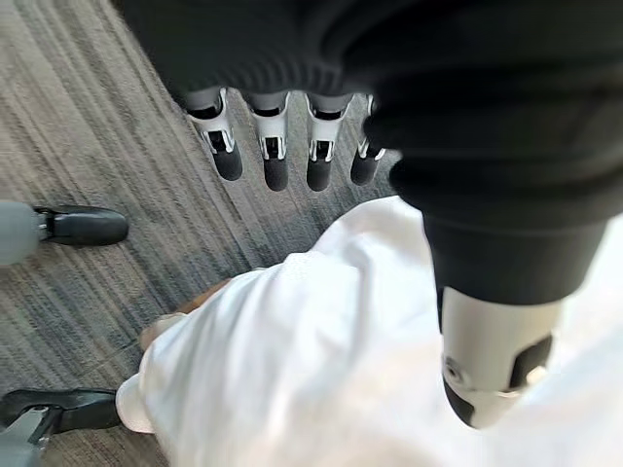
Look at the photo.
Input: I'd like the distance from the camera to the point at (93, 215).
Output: 54.0 cm.
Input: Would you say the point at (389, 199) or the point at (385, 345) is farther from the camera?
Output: The point at (389, 199).
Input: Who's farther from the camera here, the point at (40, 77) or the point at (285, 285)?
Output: The point at (40, 77).
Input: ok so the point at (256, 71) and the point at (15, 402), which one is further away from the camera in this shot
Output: The point at (15, 402).
